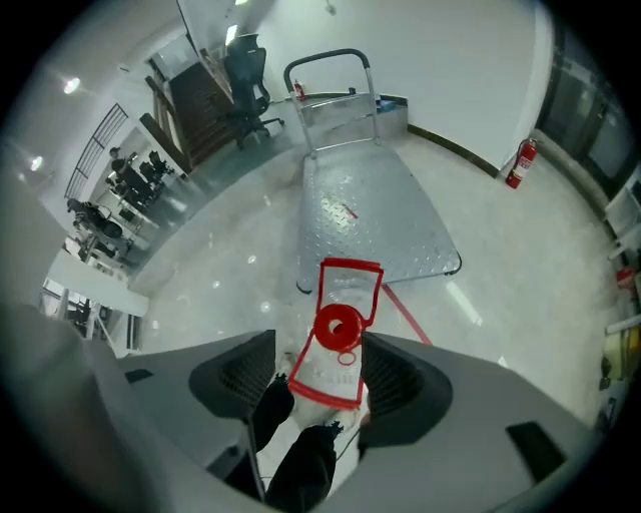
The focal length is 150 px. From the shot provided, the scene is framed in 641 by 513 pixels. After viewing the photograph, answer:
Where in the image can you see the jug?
[339,329]

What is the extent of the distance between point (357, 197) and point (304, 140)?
0.735 m

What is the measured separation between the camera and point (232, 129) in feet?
6.005

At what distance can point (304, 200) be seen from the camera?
2.570 feet

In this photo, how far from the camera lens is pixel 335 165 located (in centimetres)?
86.7

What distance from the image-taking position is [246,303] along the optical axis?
81.3 centimetres

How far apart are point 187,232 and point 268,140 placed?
3.745 ft

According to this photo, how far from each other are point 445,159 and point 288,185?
1.370 meters

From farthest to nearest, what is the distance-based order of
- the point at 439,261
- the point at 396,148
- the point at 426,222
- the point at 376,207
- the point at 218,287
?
the point at 396,148 → the point at 218,287 → the point at 376,207 → the point at 426,222 → the point at 439,261

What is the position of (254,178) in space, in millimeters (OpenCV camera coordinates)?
(-486, -603, 1023)

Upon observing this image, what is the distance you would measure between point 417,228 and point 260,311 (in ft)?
2.806

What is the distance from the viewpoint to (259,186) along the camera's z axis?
3.577ft

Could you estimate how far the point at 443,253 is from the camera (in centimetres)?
47.7

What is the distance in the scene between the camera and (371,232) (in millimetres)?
597

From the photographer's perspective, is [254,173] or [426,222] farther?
[254,173]

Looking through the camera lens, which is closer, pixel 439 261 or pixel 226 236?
pixel 439 261

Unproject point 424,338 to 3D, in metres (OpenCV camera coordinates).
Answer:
(0.447, 0.339, 0.525)

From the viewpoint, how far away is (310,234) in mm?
671
